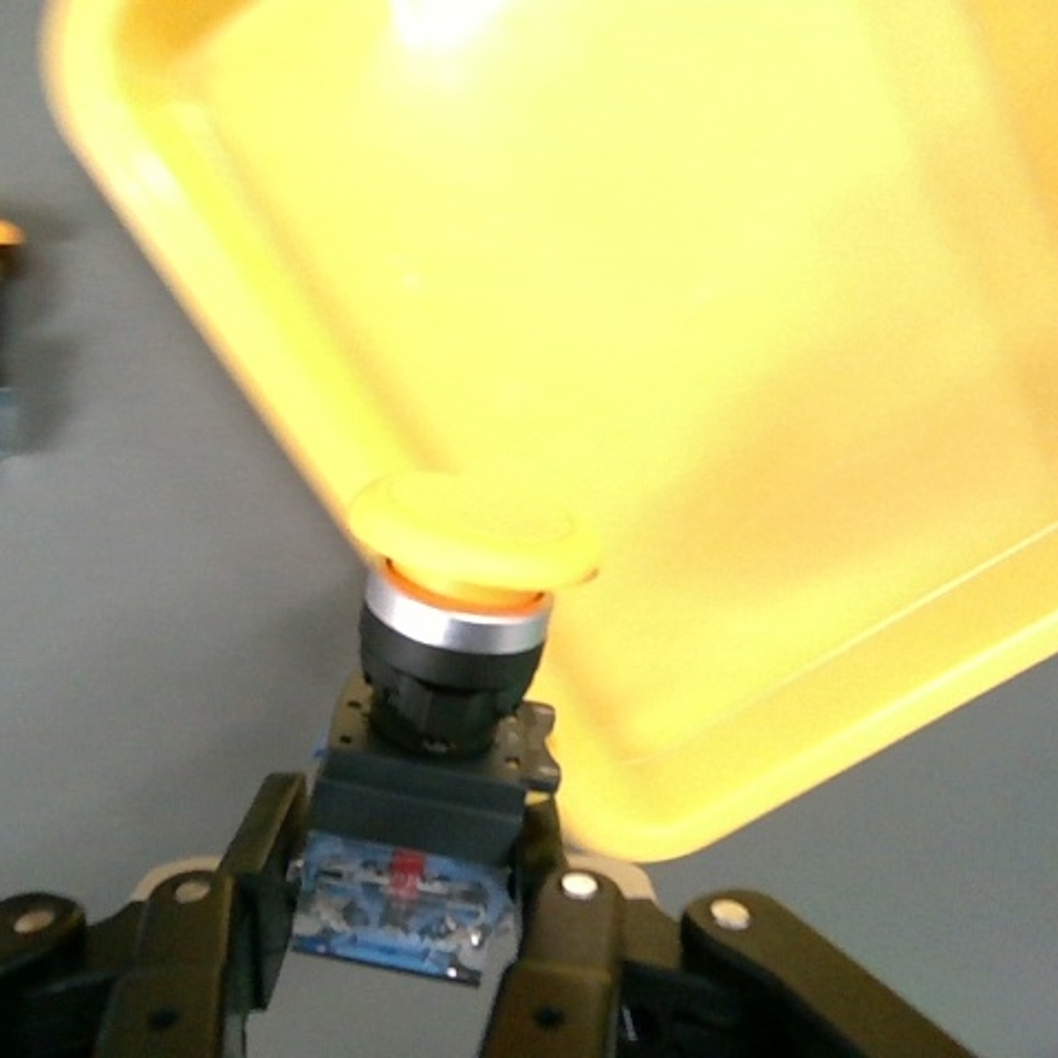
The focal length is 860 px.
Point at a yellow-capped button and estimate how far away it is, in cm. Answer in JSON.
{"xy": [479, 541], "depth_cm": 12.2}
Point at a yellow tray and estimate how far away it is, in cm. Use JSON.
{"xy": [770, 276], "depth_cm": 27.8}
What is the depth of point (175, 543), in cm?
30.0
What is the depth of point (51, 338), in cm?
27.8
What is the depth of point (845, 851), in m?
0.35
